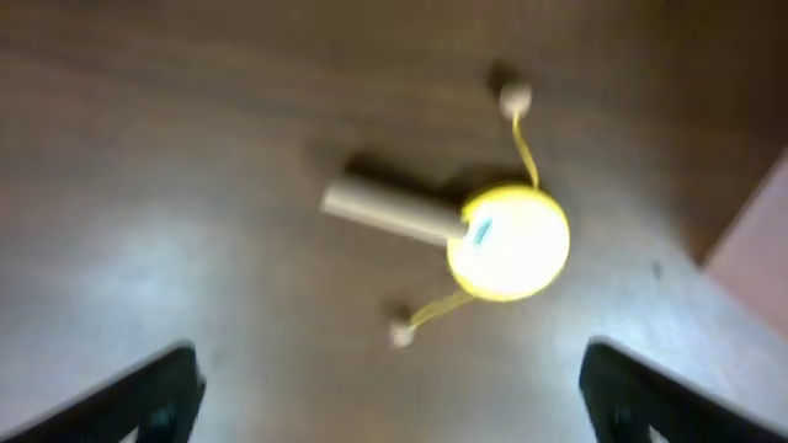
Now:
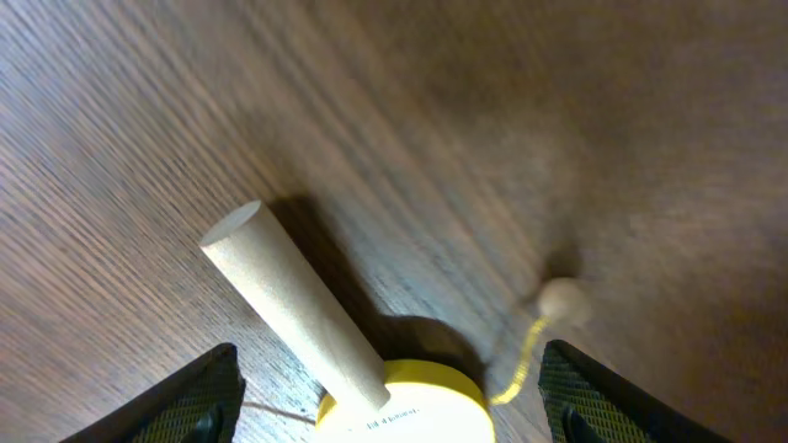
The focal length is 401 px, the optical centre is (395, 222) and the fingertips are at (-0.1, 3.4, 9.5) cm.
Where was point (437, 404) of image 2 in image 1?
[501, 207]
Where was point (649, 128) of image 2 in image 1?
out of view
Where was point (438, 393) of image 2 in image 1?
[497, 200]
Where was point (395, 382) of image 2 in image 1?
[467, 213]
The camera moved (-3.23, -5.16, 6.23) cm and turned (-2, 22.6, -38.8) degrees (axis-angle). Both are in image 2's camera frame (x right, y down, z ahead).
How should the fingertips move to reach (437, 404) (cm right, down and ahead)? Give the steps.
Match in image 1: (501, 207)
Lens distortion: small
With the camera's turn undone = (501, 207) rotated by (2, -22.6, 38.8) degrees = (343, 211)
Parallax in y = 211 - 404 = -193 px
Pixels from centre = 211 - 222 = -11 px
Depth = (focal length × move down - pixels from centre × move ahead) / parallax = (401 × (-5.16) - (-11) × 6.23) / (-193) = (-2069.16 - (-68.53)) / (-193) = -2000.63 / (-193) = 10.4 cm
Right of the camera = (x - centre x) × depth / focal length = (437 - 395) × 10.4 / 401 = 1.1 cm
Down from the camera = (y - centre y) × depth / focal length = (404 - 222) × 10.4 / 401 = 4.7 cm
From the fingertips = (right, down, depth) - fingertips = (1.1, 4.7, 10.4) - (-0.1, 3.4, 9.5) = (1.2, 1.3, 0.9) cm
Would closing now pinch that exact spot? maybe
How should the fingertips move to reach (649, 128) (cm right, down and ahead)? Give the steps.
Match in image 1: out of view, so can't triangulate
Depth by eye ≈ 8.9 cm
Right of the camera = (x - centre x) × depth / focal length = (649 - 395) × 8.9 / 401 = 5.6 cm
Down from the camera = (y - centre y) × depth / focal length = (128 - 222) × 8.9 / 401 = -2.1 cm
From the fingertips = (right, down, depth) - fingertips = (5.6, -2.1, 8.9) - (-0.1, 3.4, 9.5) = (5.7, -5.5, -0.6) cm
Would closing now pinch that exact spot? no
